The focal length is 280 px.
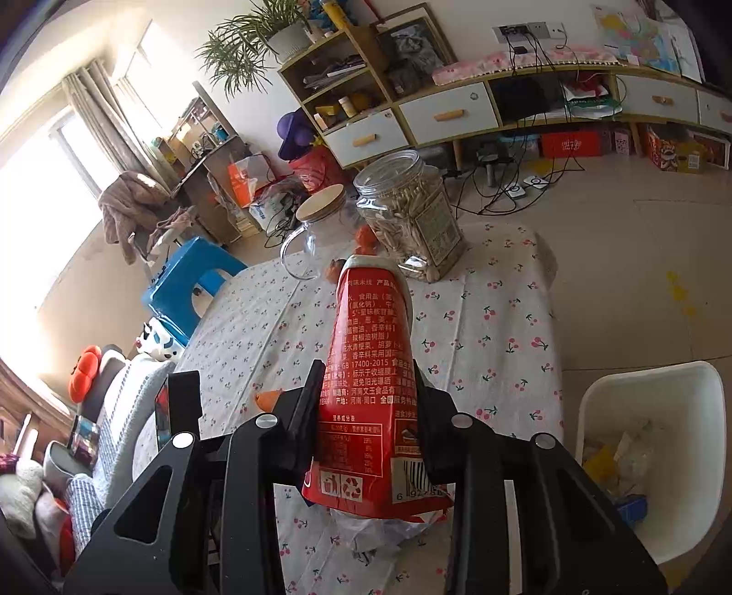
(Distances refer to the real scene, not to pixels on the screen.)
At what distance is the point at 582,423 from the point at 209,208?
2.618 m

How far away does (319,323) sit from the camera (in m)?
0.418

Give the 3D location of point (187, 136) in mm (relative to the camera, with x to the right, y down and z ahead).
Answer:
(-1565, -1424, 1802)

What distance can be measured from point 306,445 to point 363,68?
122.9 centimetres

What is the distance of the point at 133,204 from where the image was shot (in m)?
1.526

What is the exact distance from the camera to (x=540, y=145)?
0.878 metres

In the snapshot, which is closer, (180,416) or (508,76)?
(180,416)

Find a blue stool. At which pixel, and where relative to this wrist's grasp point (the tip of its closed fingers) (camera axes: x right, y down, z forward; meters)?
(192, 284), offset (-0.522, -0.080, 0.602)

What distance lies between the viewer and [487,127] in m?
0.886

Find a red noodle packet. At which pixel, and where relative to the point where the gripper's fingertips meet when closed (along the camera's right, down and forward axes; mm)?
(370,389), offset (0, -8, -43)

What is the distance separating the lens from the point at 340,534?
0.199m

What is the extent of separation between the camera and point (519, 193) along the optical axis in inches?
33.33

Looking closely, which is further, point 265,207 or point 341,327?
point 265,207

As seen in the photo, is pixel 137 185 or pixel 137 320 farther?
pixel 137 320

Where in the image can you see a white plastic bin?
(649, 452)

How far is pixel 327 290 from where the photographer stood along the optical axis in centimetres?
45.9

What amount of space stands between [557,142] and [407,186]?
1050mm

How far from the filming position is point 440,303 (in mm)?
332

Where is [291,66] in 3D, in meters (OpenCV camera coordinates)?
(-0.341, -1.059, 0.924)

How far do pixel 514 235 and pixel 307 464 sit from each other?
0.375m
